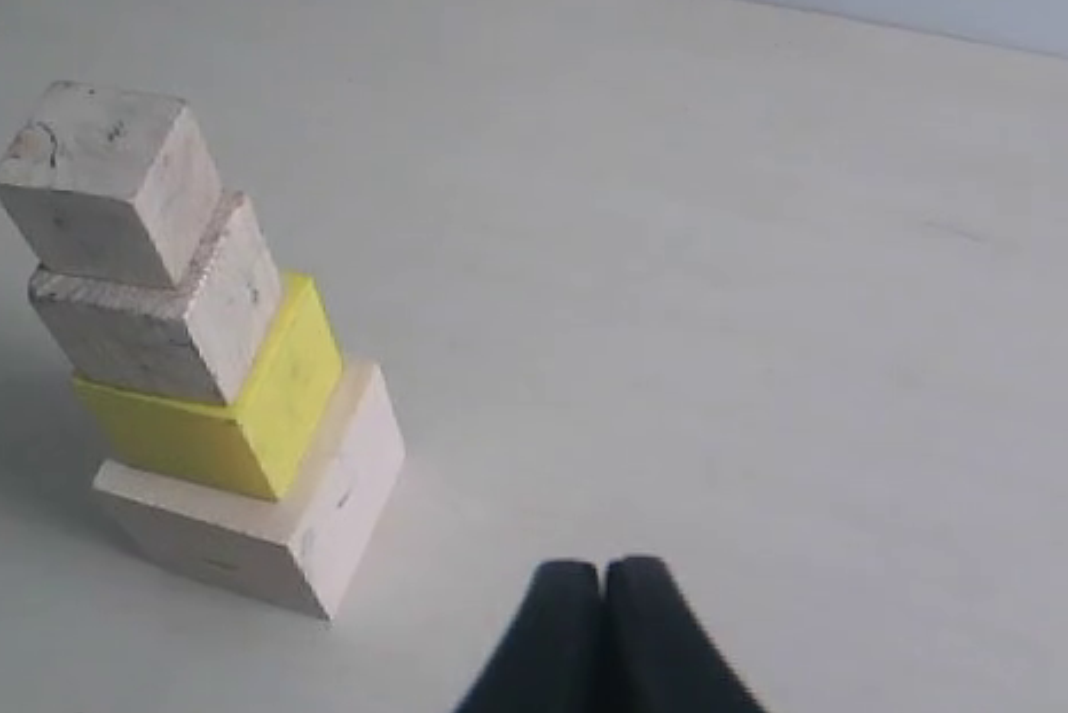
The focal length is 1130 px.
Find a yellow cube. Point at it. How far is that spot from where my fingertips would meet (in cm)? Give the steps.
Where the fingertips would meet: at (601, 644), depth ≈ 12.0 cm
Yellow cube: at (248, 443), depth ≈ 37.2 cm
Forward = object depth - fingertip depth = 37.2 - 12.0 = 25.2 cm
Right of the fingertips ≈ -11.3 cm
Down from the fingertips ≈ 0.4 cm
Straight-line distance = √(forward² + right² + down²) = √(25.2² + (-11.3)² + 0.4²) = 27.6 cm
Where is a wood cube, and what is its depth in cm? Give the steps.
Location: (104, 179)
Edge pixels: (91, 275), (121, 92)
Span in pixels = √((121 - 91)² + (275 - 92)²) = 185 px
Physical span ≈ 5.3 cm
Depth = focal length × physical span / span in pixels = 1130 × 5.3 / 185 = 32.4 cm
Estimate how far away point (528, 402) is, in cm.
52.6
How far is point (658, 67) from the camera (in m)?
0.65
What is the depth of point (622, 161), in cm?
61.0
